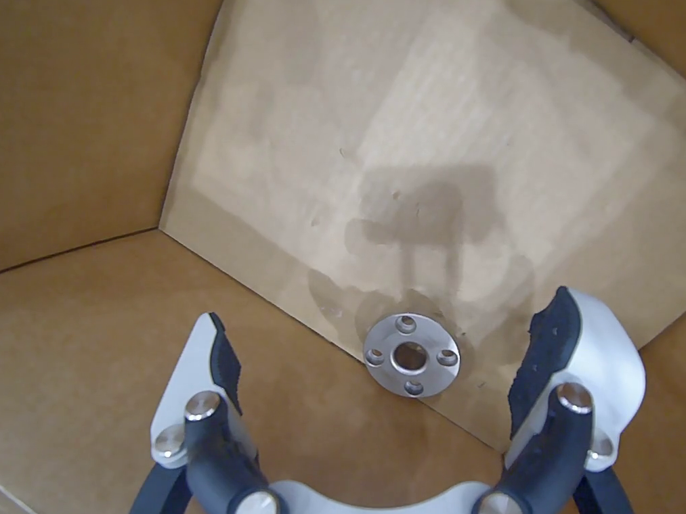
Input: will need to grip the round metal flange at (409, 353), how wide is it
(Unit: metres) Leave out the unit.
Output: 0.057
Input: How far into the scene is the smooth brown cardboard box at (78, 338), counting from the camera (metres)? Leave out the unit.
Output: 0.143
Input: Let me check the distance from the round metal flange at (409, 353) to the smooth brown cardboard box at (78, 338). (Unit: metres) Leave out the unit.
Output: 0.165
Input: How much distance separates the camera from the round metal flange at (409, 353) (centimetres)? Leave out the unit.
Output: 19.8
